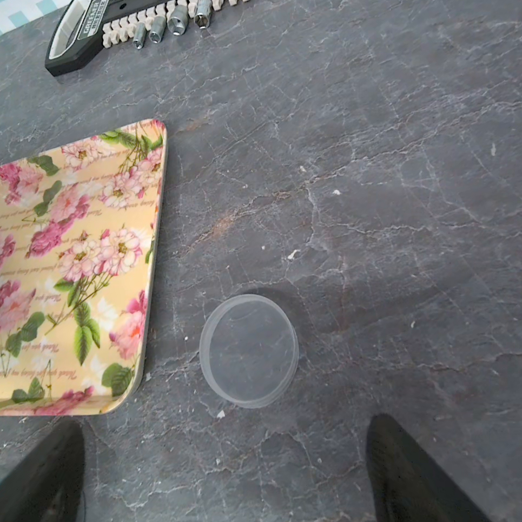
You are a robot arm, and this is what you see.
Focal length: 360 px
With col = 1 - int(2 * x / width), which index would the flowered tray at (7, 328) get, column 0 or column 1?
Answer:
column 1
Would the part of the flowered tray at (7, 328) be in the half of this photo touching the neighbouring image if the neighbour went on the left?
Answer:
yes
